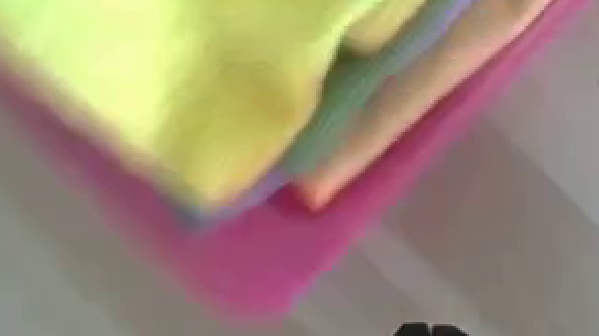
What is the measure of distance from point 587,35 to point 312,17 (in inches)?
3.73

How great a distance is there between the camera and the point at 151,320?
0.25m

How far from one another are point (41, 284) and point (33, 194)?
3.5 cm

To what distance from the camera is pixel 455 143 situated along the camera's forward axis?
0.22 meters

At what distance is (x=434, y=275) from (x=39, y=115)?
156 millimetres

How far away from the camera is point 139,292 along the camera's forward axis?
252 mm

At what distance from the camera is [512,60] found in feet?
0.70

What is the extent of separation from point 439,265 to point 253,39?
3.96 inches

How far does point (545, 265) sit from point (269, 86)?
10.9 centimetres

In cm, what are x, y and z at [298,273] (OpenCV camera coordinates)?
(0.0, 3.8, 23.5)

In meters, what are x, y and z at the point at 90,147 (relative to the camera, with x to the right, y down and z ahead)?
(-0.075, -0.007, 0.254)

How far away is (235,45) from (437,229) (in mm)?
94

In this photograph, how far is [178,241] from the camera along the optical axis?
24.6cm

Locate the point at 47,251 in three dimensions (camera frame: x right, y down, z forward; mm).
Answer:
(-95, 33, 261)

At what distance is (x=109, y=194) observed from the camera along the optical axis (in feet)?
0.83

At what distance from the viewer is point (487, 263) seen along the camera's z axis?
0.714 ft

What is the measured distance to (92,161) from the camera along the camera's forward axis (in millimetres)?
254

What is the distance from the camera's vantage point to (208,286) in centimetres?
24.4
